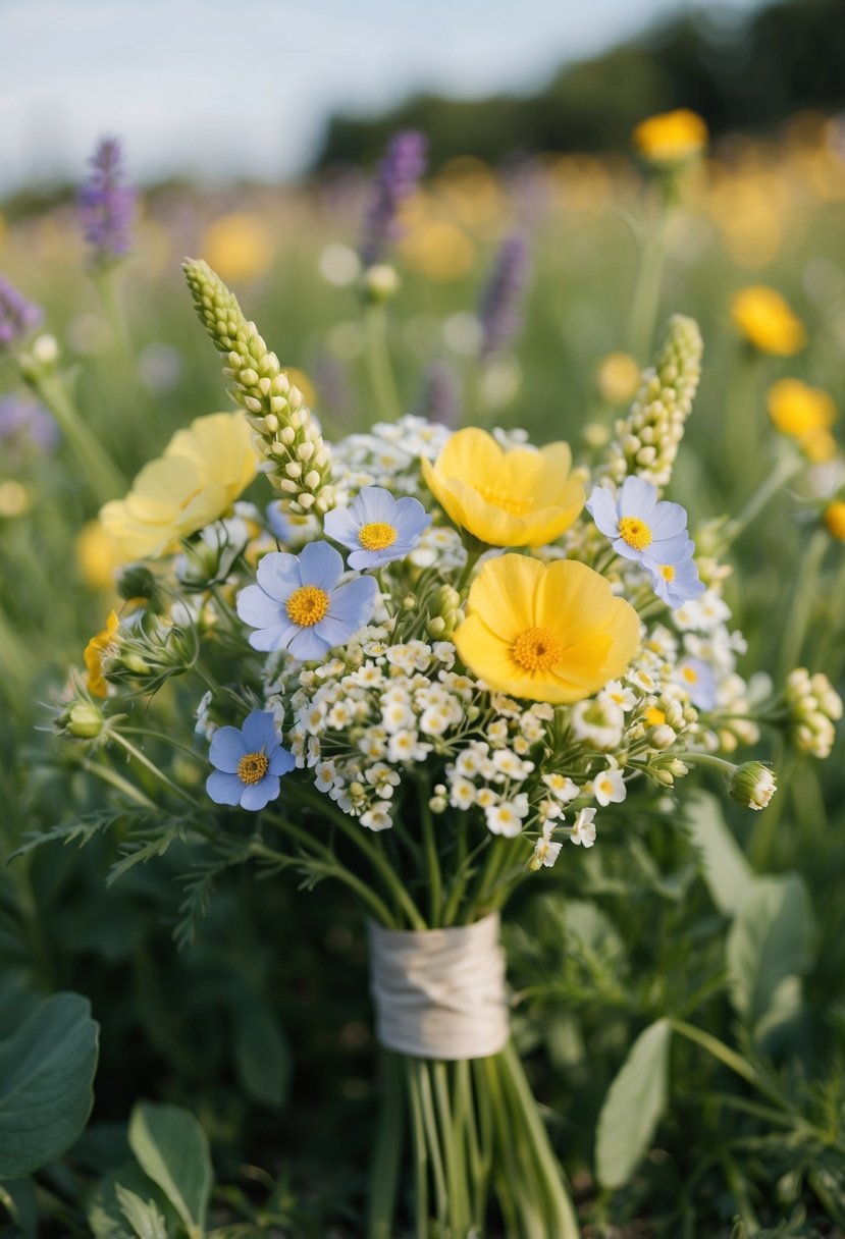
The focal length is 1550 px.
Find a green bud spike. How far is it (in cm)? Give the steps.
Position in the image: (264, 397)
Edge pixels: (193, 259), (323, 512)
Size in pixels = √((323 - 193)² + (512 - 259)²) = 284 px
Actual size ≈ 7.8 cm
Depth = focal length × actual size / size in pixels = 1550 × 7.8 / 284 = 42.6 cm
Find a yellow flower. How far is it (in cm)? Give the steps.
Position in the image: (545, 630)
Edge pixels: (469, 617), (637, 644)
Size in pixels = √((637 - 469)² + (644 - 617)²) = 170 px
Actual size ≈ 4.6 cm
Depth = focal length × actual size / size in pixels = 1550 × 4.6 / 170 = 41.9 cm
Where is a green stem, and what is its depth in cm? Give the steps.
Position in the image: (648, 286)
Edge pixels: (637, 360), (662, 194)
Size in pixels = √((662 - 637)² + (360 - 194)²) = 168 px
Actual size ≈ 8.7 cm
Depth = focal length × actual size / size in pixels = 1550 × 8.7 / 168 = 80.3 cm
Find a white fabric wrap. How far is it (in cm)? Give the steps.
Position in the image: (440, 990)
Edge pixels: (369, 940), (507, 1036)
Size in pixels = √((507 - 369)² + (1036 - 940)²) = 168 px
Actual size ≈ 5.3 cm
Depth = focal length × actual size / size in pixels = 1550 × 5.3 / 168 = 48.9 cm
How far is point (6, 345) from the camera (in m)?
0.619
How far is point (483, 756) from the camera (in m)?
0.413
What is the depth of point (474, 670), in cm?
40.6
